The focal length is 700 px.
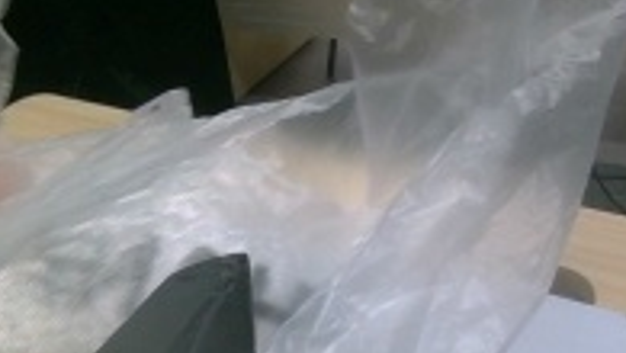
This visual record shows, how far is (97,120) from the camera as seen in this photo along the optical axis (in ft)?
2.054

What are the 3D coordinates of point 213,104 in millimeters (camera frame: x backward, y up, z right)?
(-1557, 149, -204)

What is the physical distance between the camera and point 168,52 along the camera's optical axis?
144.3 cm

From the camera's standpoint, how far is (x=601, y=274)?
378 millimetres

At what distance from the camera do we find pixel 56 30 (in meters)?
1.279

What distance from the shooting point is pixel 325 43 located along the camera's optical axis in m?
2.378

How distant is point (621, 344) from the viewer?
12.07 inches

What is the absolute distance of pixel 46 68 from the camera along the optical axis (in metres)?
1.283

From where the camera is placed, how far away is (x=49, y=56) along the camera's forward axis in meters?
1.282

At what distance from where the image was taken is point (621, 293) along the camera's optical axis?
14.29 inches
